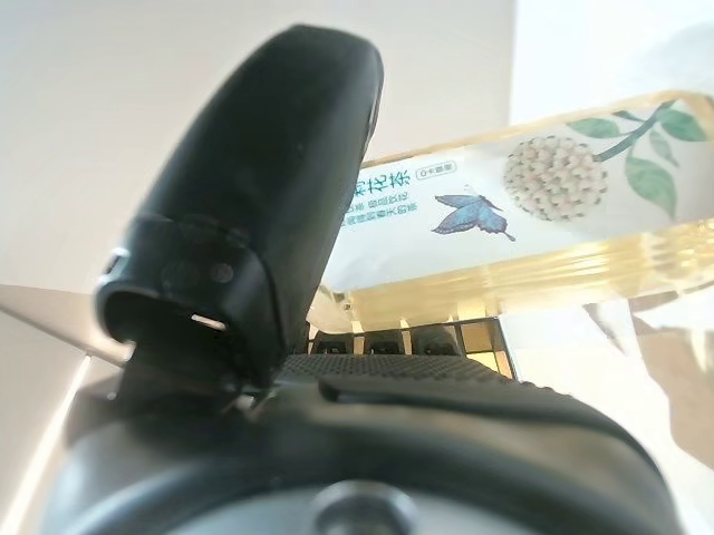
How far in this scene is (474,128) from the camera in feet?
0.929

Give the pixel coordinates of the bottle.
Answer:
(526,244)
